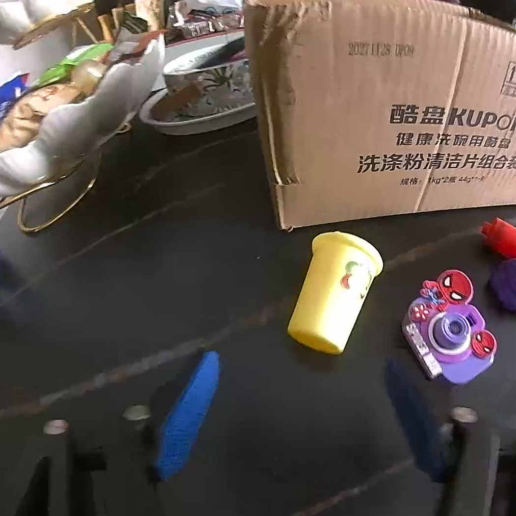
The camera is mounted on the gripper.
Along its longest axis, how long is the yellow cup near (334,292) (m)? around 0.063 m
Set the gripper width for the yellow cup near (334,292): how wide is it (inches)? Just about 1.3 in.
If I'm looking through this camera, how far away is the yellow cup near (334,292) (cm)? The yellow cup near (334,292) sits about 14.7 cm away.
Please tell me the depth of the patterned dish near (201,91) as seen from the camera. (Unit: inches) Maybe 11.2 in.
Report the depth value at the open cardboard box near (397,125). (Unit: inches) Close to 5.8 in.
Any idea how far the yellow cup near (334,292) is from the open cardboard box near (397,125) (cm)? 9.9 cm
